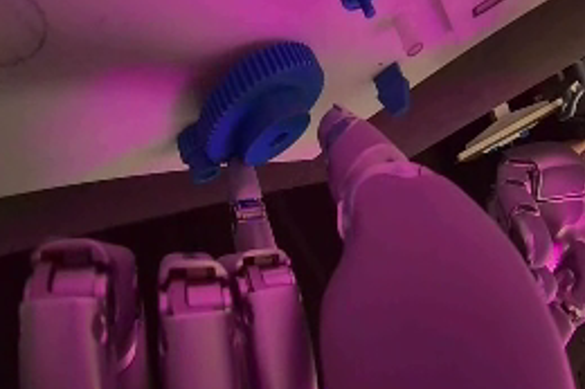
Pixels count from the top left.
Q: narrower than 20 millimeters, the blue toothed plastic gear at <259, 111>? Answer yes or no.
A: no
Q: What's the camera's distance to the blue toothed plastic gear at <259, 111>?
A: It's about 12.0 centimeters away.
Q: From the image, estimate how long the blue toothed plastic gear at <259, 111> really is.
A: My estimate is 7.7 centimeters.
